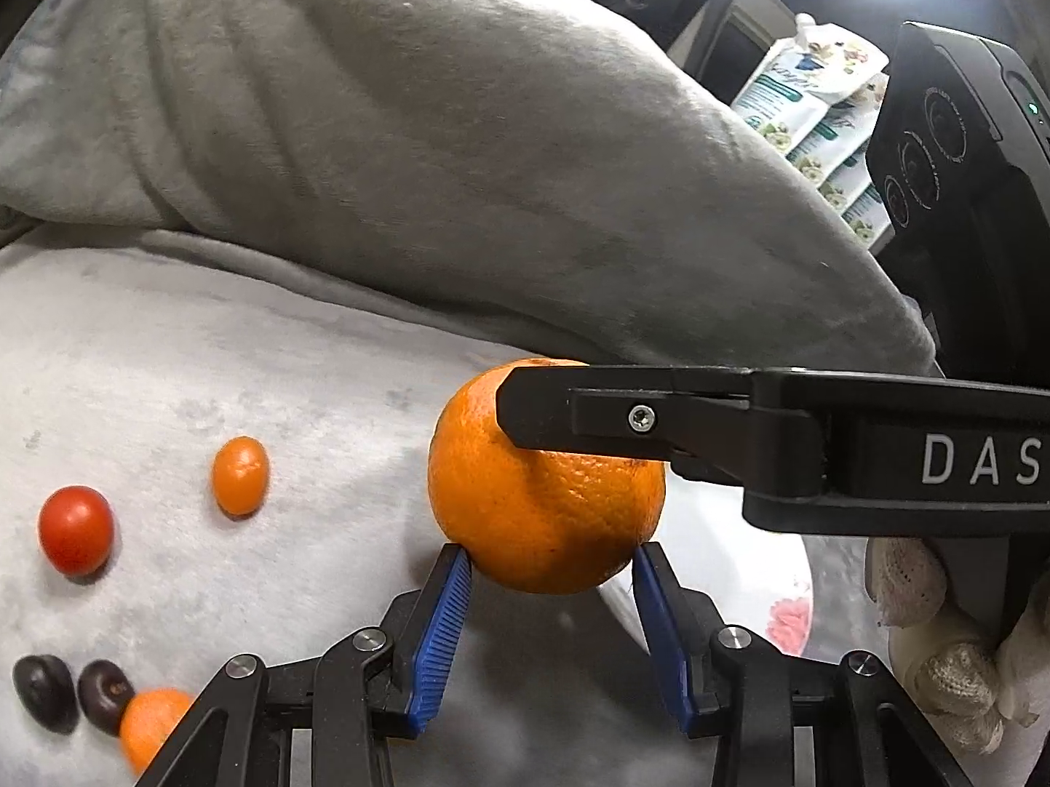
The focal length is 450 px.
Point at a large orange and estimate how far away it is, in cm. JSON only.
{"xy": [546, 524], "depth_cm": 10.6}
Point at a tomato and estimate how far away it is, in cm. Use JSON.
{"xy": [239, 464], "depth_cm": 12.9}
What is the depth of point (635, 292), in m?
0.252
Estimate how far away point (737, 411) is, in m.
0.058
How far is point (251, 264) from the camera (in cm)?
19.6
